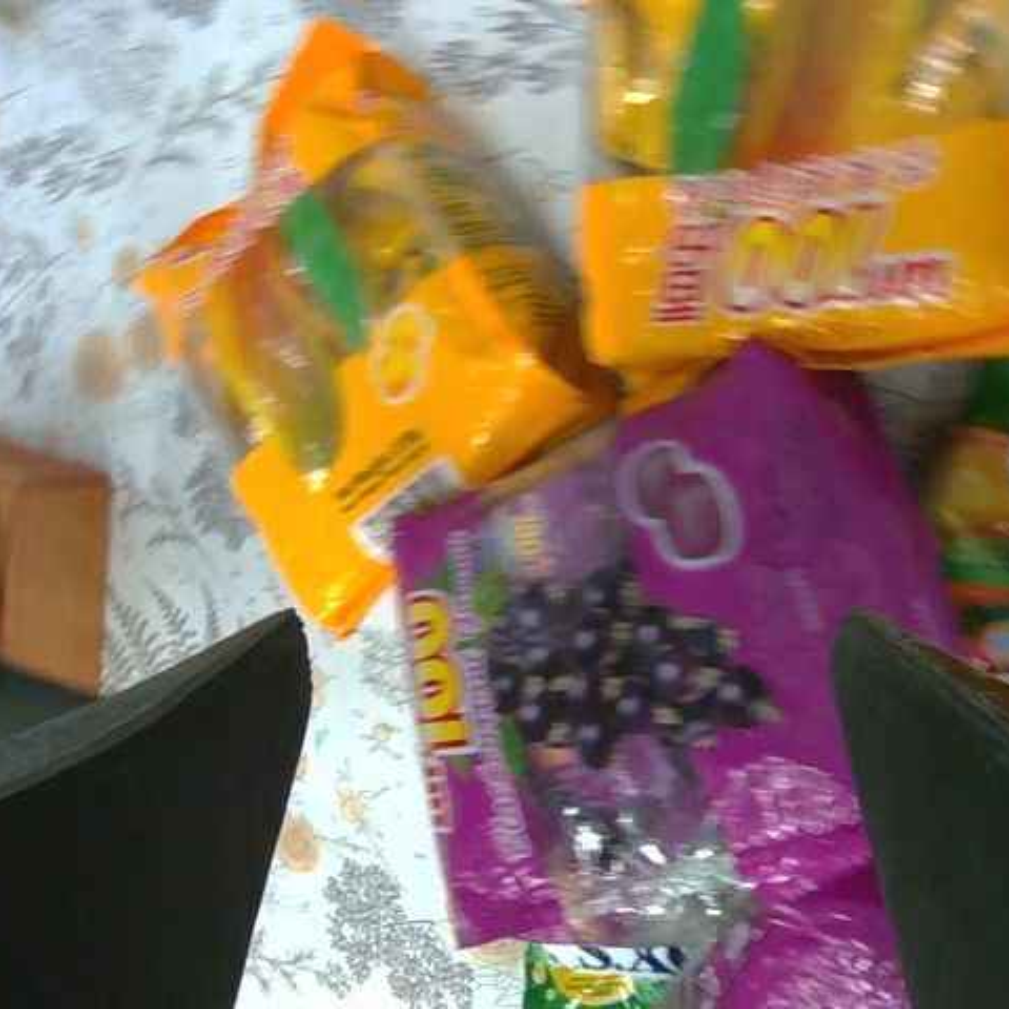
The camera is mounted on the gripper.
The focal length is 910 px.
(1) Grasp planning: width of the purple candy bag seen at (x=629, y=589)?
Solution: Around 14.9 centimetres
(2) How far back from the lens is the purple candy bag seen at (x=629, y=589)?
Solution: Around 23.1 centimetres
